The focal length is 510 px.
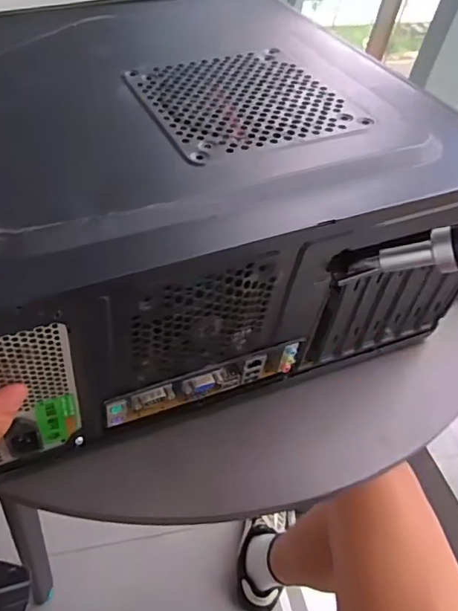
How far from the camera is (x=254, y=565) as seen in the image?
3.116 ft

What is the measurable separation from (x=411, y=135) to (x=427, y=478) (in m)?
0.85

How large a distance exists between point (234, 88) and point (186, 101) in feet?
0.14

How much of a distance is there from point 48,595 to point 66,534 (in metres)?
0.11

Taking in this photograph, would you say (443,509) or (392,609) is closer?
(392,609)

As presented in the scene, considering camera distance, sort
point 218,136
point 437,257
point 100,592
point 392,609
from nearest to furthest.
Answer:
point 437,257
point 218,136
point 392,609
point 100,592

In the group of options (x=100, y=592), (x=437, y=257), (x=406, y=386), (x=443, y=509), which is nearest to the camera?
(x=437, y=257)

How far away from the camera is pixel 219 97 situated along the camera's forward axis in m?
0.37

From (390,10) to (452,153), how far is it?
3.324ft

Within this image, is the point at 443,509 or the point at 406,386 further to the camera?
the point at 443,509

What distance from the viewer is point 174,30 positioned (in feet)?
1.54

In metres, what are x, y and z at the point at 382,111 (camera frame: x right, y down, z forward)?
(0.104, -0.138, 0.377)

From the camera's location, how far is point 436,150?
358 millimetres

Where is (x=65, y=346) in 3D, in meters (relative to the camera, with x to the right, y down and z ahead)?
(-0.094, 0.023, 0.274)

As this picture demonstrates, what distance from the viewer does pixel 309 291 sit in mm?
346

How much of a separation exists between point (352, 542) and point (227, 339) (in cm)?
34.9

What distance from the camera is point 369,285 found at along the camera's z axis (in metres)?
0.39

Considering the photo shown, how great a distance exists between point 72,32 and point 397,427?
434 mm

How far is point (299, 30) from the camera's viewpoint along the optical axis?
1.592 feet

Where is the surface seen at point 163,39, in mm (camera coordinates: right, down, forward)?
(-65, -252, 464)

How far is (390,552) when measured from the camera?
1.814 feet

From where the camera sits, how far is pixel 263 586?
93.0 cm

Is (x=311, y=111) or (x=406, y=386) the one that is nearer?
(x=311, y=111)
